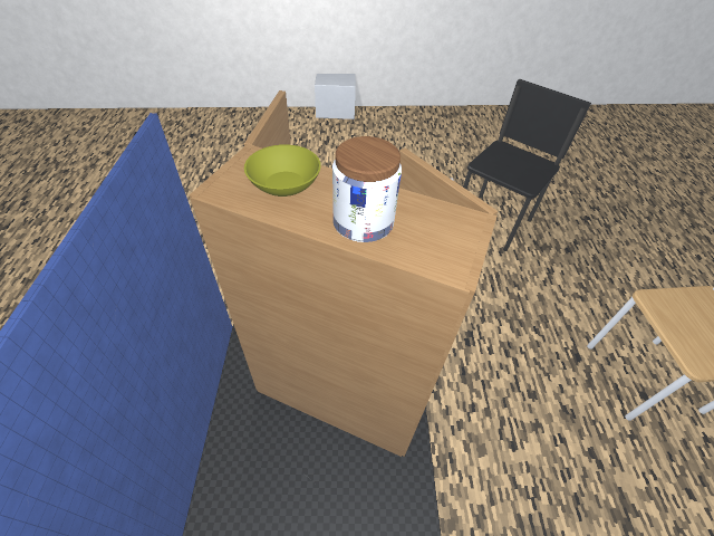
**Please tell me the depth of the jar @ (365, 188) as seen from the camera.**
46.8 cm

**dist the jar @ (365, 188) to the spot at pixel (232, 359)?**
85.9 cm

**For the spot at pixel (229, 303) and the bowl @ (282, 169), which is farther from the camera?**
the spot at pixel (229, 303)

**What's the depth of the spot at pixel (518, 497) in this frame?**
163.8 cm

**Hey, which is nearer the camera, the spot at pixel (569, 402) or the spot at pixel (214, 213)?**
the spot at pixel (214, 213)

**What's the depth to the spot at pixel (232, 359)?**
115.5 cm

